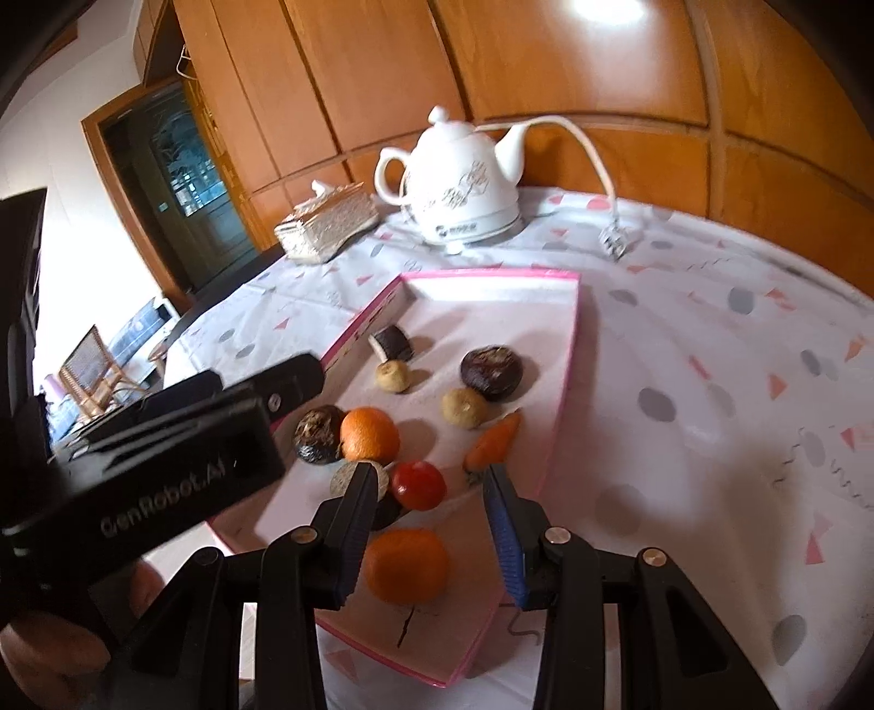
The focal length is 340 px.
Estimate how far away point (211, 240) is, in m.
3.076
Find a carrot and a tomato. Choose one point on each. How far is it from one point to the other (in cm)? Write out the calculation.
Carrot: pixel (495, 442), depth ~ 18.0 cm
Tomato: pixel (419, 485), depth ~ 16.6 cm
Offset in the image plane ~ 4.6 cm
Depth offset = 18.0 - 16.6 = 1.4 cm
Total distance = sqrt(offset in the image plane**2 + depth offset**2) = sqrt(4.6**2 + 1.4**2) = 4.8 cm
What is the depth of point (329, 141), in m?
0.630
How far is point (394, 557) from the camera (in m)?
0.132
